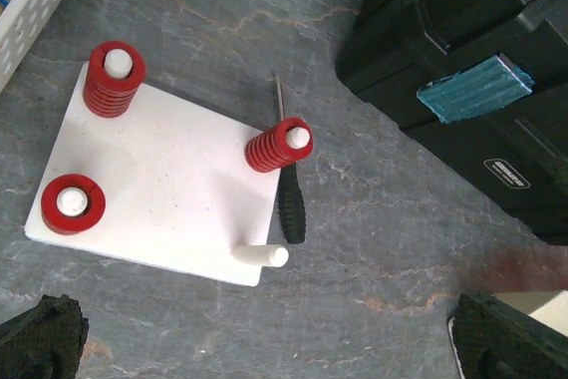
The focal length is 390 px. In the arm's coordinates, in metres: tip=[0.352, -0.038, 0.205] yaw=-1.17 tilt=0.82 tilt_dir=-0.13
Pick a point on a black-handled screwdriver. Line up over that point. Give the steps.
Black-handled screwdriver: pixel (290, 194)
Where the gripper would land: (137, 306)
Gap right in the image ≈ 0.113 m
Gap up in the image ≈ 0.088 m
Image right, in the arm's axes = (cos(yaw), sin(yaw)) = (cos(-1.17), sin(-1.17)) = (0.390, -0.921)
Image up, in the arm's axes = (-sin(yaw), cos(yaw)) = (0.921, 0.390)
Move = gap right × image right + gap up × image up = 0.113 × (0.390, -0.921) + 0.088 × (0.921, 0.390) = (0.125, -0.070) m
Goal = tip + move = (0.352, -0.038) + (0.125, -0.070) = (0.477, -0.108) m
Distance to move = √(0.125² + (-0.070)²) = 0.143 m
Already lined up (within 0.02 m)? 0.143 ≥ 0.02, so no
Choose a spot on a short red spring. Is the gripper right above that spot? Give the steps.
Short red spring: pixel (268, 152)
Where the gripper would land: (137, 306)
Gap right in the image ≈ 0.075 m
Gap up in the image ≈ 0.107 m
Image right, in the arm's axes = (cos(yaw), sin(yaw)) = (cos(-1.17), sin(-1.17)) = (0.390, -0.921)
Image up, in the arm's axes = (-sin(yaw), cos(yaw)) = (0.921, 0.390)
Move = gap right × image right + gap up × image up = 0.075 × (0.390, -0.921) + 0.107 × (0.921, 0.390) = (0.128, -0.027) m
Goal = tip + move = (0.352, -0.038) + (0.128, -0.027) = (0.480, -0.065) m
Distance to move = √(0.128² + (-0.027)²) = 0.131 m
Lined up (within 0.02 m)? 0.131 ≥ 0.02, so no
